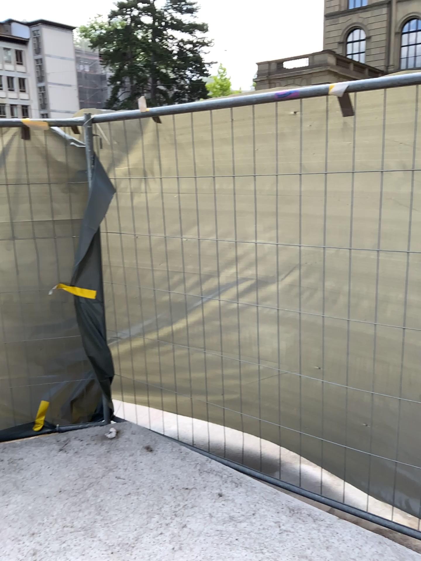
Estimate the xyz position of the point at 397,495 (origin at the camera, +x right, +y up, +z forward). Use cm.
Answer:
(89, -103, 223)

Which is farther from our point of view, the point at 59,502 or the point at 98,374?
the point at 98,374

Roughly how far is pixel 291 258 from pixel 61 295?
52.6 inches

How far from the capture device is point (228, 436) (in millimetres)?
2902

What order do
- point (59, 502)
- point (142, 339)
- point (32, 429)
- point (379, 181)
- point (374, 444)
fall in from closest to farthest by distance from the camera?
point (379, 181), point (59, 502), point (374, 444), point (32, 429), point (142, 339)

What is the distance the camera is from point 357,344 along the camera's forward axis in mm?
2359

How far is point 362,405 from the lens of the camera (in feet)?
7.86

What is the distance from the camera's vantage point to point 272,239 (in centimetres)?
242

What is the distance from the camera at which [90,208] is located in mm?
2510

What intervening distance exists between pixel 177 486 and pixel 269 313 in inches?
40.2

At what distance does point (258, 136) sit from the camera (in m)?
2.12

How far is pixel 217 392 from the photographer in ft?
9.68

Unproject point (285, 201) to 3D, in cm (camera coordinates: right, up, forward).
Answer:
(36, 38, 227)

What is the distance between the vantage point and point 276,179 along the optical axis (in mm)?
2232

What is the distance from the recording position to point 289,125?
79.2 inches

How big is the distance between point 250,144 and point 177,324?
126 cm

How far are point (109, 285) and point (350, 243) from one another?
1.66 m

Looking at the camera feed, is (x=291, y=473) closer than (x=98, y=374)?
Yes

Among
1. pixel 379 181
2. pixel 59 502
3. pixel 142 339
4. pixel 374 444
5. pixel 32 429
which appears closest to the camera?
pixel 379 181

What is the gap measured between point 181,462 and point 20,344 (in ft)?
4.01

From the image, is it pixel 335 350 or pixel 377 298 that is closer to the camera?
pixel 377 298

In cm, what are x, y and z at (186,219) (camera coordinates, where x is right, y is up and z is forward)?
(-14, 35, 270)

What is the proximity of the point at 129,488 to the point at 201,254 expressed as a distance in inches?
51.0
